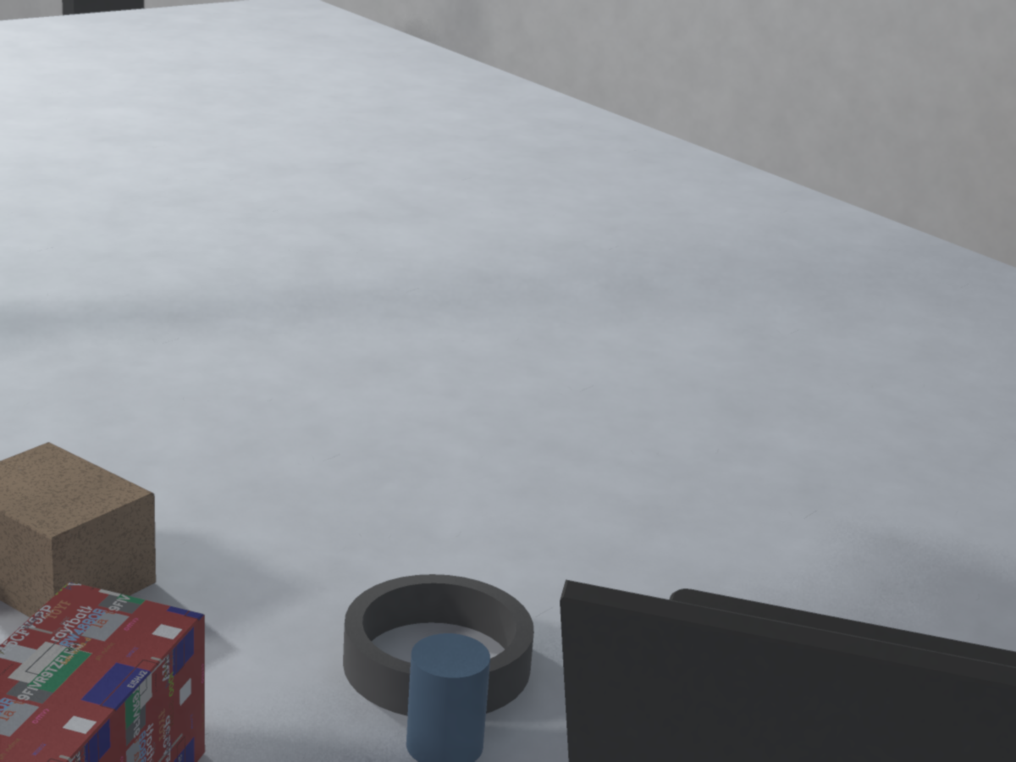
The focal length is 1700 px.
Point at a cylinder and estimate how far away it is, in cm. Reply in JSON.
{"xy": [447, 698], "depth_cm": 75.6}
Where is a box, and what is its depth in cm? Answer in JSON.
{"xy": [70, 528], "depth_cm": 83.6}
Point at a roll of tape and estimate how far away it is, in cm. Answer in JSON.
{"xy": [434, 607], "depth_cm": 87.9}
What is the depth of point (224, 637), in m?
0.86
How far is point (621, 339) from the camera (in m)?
1.25
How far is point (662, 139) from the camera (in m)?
1.75
